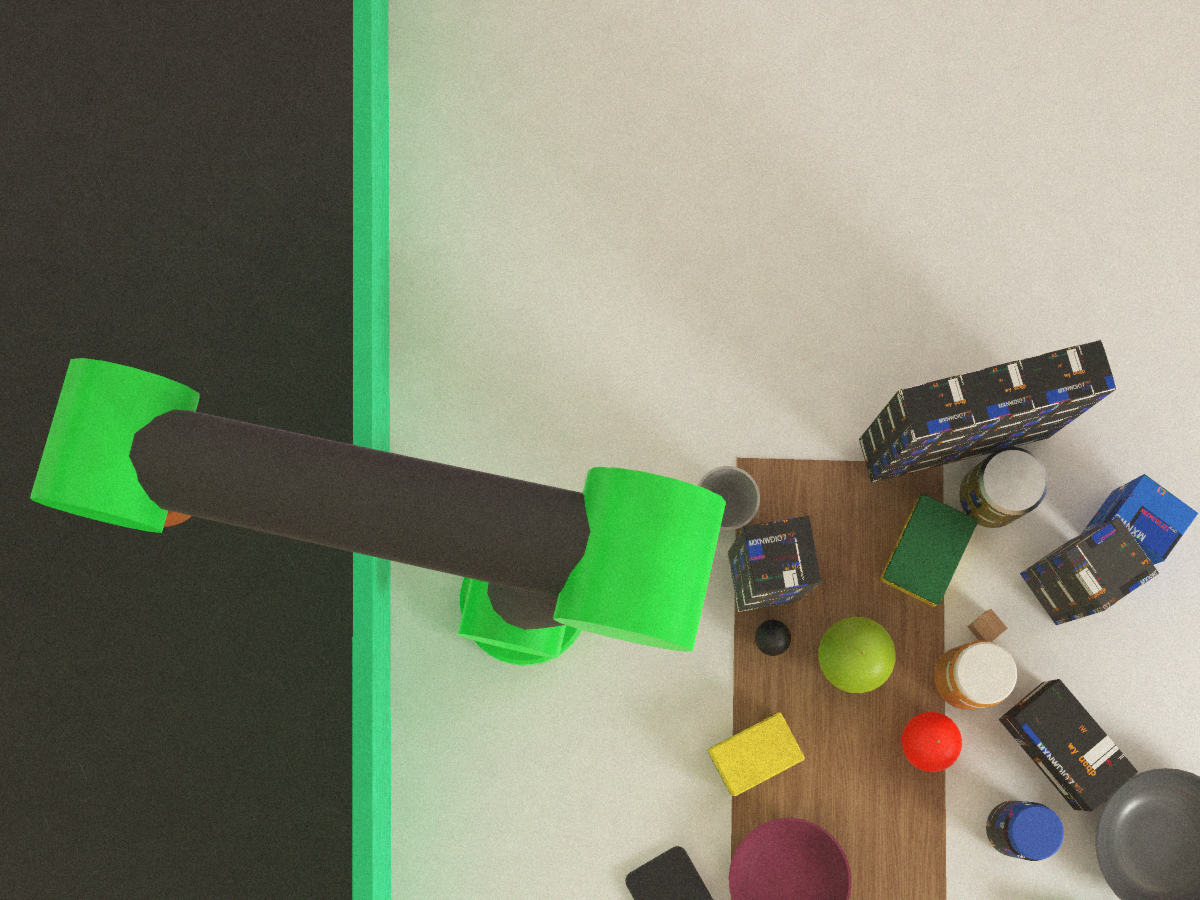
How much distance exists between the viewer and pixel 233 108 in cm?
304.1

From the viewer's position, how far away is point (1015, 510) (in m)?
1.85

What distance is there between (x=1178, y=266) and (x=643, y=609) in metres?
1.04

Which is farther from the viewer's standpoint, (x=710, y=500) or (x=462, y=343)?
(x=462, y=343)

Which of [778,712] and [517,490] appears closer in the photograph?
[517,490]

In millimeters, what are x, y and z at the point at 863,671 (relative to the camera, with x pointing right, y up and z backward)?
(281, -236, -1857)

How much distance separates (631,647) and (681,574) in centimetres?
66.5

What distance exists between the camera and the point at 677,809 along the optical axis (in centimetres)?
190.4

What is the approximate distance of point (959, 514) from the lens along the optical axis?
1.93 metres

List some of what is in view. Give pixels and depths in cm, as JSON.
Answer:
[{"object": "can", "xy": [1003, 487], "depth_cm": 185.7}, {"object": "box", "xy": [985, 410], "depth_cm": 171.3}]

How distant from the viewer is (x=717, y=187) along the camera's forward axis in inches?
79.97

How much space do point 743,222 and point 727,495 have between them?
323 mm

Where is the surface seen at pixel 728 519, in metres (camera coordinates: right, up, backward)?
(0.144, -0.078, -1.955)

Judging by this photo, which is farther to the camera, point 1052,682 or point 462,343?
point 462,343

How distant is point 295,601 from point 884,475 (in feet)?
4.20

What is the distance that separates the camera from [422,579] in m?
1.95

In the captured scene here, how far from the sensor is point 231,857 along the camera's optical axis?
2813 millimetres

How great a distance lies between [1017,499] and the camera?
1.85 metres
